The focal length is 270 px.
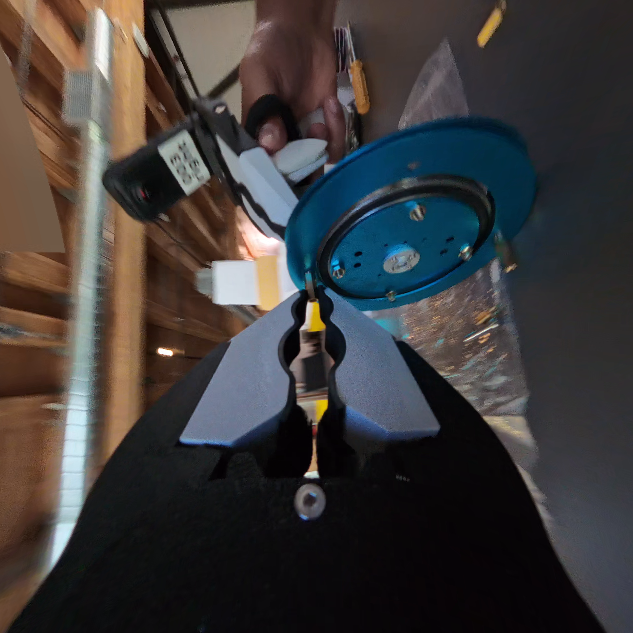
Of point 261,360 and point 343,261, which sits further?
point 343,261

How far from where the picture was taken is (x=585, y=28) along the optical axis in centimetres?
9.6

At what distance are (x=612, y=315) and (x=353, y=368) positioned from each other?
0.102 m

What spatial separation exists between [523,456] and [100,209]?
3542 millimetres

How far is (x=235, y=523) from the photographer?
4.7 cm

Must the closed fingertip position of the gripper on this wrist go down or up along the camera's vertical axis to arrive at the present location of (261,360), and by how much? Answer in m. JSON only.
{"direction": "down", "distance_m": 0.029}

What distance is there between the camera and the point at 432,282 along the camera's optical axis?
16.8 centimetres

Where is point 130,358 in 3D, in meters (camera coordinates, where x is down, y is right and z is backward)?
(0.443, -1.973, -2.820)

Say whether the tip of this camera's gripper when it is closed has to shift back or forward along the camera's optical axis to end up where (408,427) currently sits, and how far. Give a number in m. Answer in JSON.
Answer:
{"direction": "back", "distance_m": 0.086}

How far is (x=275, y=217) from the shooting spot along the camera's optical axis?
15.5 centimetres

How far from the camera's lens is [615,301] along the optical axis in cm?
9.8

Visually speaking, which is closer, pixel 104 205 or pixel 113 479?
pixel 113 479

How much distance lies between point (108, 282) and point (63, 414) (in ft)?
4.495

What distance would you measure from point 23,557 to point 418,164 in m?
3.667

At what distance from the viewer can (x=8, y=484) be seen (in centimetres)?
213.9

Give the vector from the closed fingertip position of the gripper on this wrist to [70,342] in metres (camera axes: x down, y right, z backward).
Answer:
(0.240, -2.174, -2.190)

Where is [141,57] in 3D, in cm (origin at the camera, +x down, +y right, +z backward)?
(-366.3, -247.1, -375.1)

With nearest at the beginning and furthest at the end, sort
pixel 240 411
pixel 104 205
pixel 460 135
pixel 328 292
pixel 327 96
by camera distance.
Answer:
pixel 240 411 < pixel 460 135 < pixel 328 292 < pixel 327 96 < pixel 104 205

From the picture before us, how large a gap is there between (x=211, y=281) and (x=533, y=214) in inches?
203.06

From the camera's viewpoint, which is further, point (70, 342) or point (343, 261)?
point (70, 342)

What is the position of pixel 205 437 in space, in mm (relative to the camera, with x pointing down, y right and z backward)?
(29, -27, -64)

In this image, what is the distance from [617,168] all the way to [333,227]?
0.335 feet

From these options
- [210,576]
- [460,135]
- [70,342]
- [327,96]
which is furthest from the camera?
[70,342]

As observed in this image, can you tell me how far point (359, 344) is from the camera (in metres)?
0.095

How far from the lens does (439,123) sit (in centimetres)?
8.9

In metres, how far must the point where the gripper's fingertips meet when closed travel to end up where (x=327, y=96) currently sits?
0.161

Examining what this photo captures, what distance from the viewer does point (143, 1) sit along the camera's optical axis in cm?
418.3
